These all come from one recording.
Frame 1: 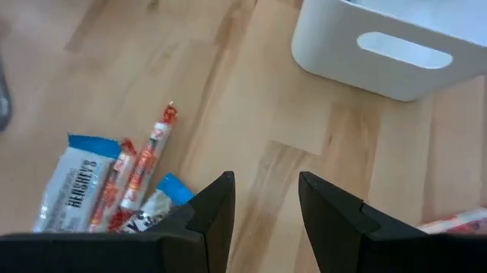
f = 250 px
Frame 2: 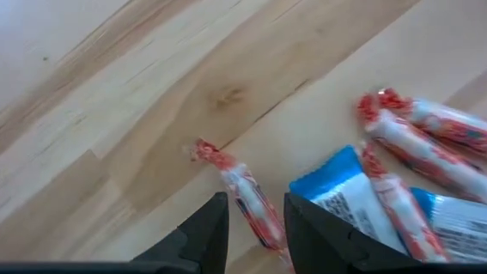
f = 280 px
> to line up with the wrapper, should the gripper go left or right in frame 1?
left
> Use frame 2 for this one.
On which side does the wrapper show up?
right
